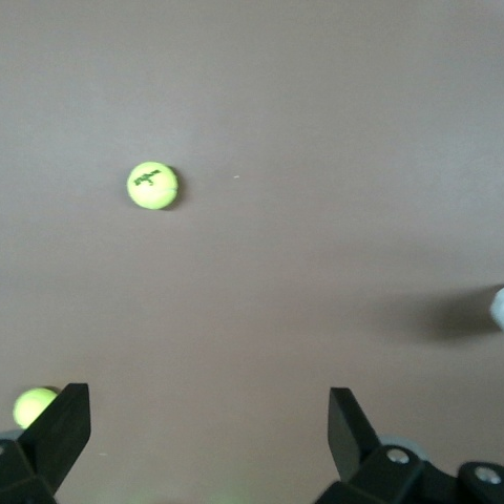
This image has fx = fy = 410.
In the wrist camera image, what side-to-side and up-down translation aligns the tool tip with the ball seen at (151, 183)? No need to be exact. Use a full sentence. The sideways and vertical offset from the gripper's axis to the ball seen at (151, 183) is 11 centimetres to the left and 13 centimetres up.
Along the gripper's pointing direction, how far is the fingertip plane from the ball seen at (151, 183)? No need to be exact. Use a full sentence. Looking down the gripper's axis, the fingertips are behind the ball seen at (151, 183) by 42 centimetres.
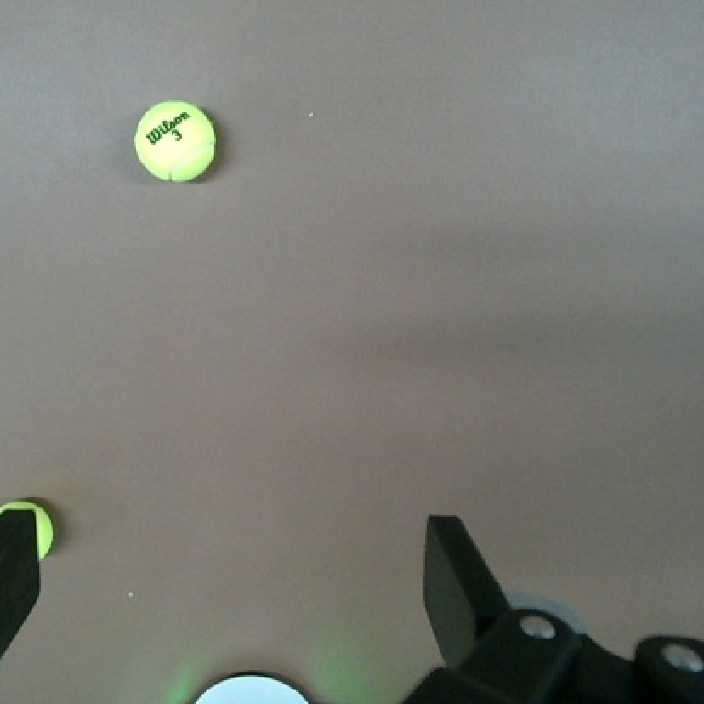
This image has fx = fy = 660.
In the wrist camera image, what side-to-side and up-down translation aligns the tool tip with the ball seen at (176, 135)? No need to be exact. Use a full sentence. The sideways and vertical offset from the gripper's axis to the ball seen at (176, 135) is 7 centimetres to the left and 17 centimetres up.
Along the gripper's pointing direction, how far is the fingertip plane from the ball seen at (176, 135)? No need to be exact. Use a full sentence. Looking down the gripper's axis, the fingertips are behind the ball seen at (176, 135) by 40 centimetres.
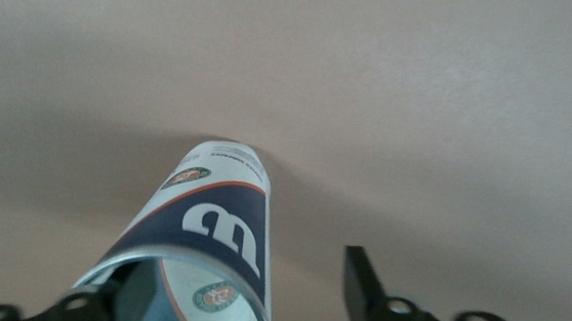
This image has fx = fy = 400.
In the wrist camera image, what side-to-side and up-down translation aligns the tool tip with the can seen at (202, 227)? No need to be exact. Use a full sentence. The sideways and vertical offset from the gripper's axis to the can seen at (202, 227) is 2 centimetres to the left and 3 centimetres up.
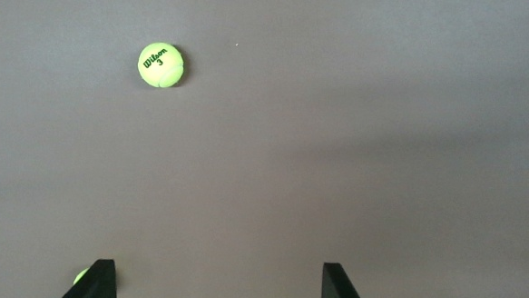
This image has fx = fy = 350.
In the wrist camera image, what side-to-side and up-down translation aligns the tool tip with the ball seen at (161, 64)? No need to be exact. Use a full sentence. The sideways and vertical offset from the gripper's axis to the ball seen at (161, 64) is 11 centimetres to the left and 16 centimetres up.
